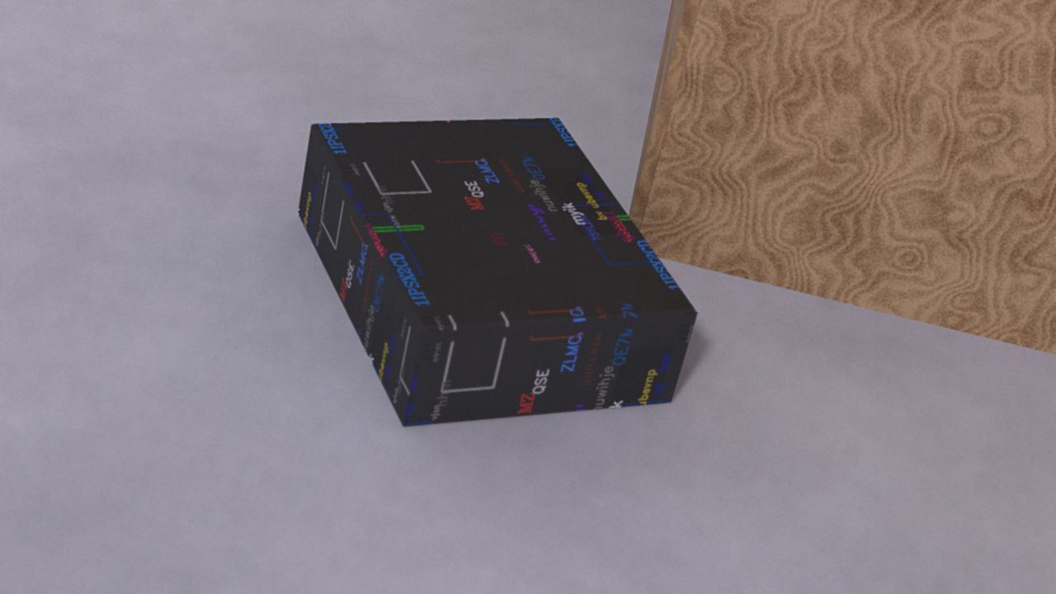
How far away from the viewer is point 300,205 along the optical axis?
0.528 m

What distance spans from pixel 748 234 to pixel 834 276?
0.088 ft

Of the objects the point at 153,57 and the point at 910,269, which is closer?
the point at 910,269

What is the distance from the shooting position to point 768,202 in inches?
21.05

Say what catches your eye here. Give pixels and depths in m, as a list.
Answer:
- box [490,270]: 0.474 m

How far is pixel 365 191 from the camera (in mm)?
492

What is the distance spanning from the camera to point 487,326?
1.494ft

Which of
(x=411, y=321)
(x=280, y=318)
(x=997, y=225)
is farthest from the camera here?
(x=997, y=225)

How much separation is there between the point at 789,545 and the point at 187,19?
0.267 meters

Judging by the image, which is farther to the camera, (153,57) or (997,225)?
(153,57)

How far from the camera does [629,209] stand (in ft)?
1.860

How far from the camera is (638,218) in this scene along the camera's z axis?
548 millimetres

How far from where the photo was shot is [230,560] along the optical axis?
417 millimetres

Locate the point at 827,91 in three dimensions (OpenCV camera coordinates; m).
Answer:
(0.078, -0.054, 0.514)

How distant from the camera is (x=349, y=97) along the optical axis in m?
0.589

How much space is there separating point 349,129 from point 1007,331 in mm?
190

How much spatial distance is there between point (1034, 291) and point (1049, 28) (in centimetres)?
7.8

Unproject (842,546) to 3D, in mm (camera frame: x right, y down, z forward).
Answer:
(74, 58, 460)
